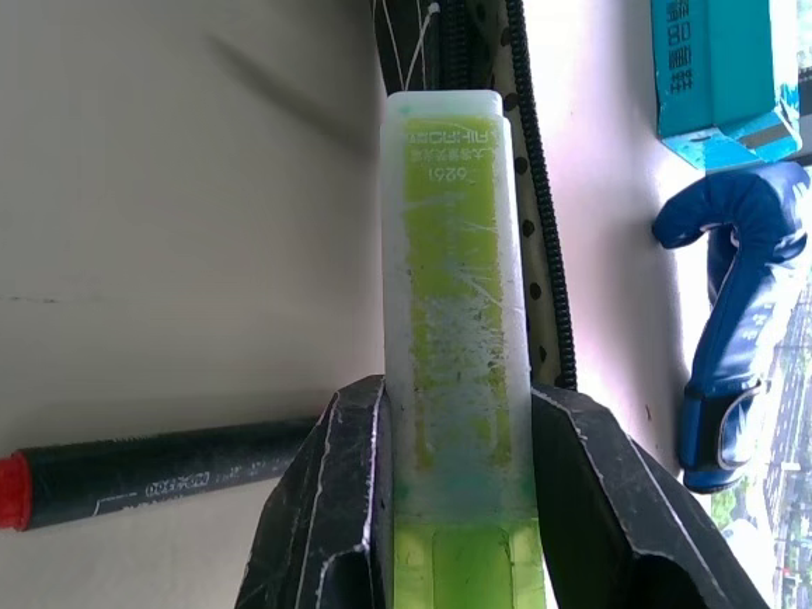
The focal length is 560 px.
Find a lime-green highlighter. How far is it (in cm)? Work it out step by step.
Location: (467, 540)
Endpoints: (386, 385), (527, 380)
Size in the image = sqrt((527 - 386)^2 + (385 - 380)^2) = 141 px
Physical size ≈ 2.3 cm
Distance = focal length * physical size / size in the image = 560 * 2.3 / 141 = 9.1 cm
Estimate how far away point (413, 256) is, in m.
0.092
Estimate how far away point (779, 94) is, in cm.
44.3
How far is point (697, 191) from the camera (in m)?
0.413
